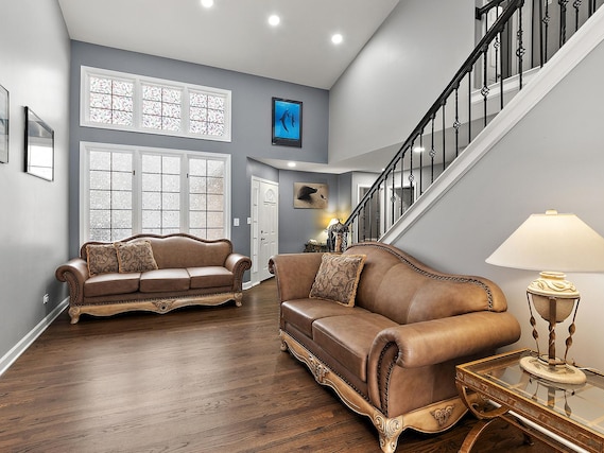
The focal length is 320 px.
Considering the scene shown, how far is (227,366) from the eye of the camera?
8.62 feet

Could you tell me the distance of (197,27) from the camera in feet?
14.8

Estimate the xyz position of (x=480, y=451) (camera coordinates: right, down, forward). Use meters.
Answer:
(0.94, 1.19, 1.73)

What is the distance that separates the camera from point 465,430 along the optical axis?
1.92 m

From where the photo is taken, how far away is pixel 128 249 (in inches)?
169

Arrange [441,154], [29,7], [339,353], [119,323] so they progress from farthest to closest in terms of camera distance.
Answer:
1. [441,154]
2. [119,323]
3. [29,7]
4. [339,353]

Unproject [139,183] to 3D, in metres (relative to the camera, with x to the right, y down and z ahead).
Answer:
(-2.52, -0.67, 4.85)

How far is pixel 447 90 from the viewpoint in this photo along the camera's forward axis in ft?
8.53

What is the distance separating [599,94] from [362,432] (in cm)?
216

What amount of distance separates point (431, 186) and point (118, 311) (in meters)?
3.78

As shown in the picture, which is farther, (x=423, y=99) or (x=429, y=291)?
(x=423, y=99)

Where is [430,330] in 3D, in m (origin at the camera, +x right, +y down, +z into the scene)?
(0.63, 0.51, 1.60)

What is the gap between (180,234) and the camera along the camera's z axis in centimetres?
500

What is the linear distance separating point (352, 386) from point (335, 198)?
5876 millimetres

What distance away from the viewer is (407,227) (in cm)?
295

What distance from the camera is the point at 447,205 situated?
2513 mm

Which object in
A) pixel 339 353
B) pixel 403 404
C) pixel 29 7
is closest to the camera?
pixel 403 404

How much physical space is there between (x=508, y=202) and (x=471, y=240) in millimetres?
365

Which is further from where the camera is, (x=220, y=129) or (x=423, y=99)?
(x=220, y=129)

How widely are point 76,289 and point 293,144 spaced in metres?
4.06

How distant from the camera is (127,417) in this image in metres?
1.92

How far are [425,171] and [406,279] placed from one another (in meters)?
4.05

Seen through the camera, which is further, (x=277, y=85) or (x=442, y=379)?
(x=277, y=85)
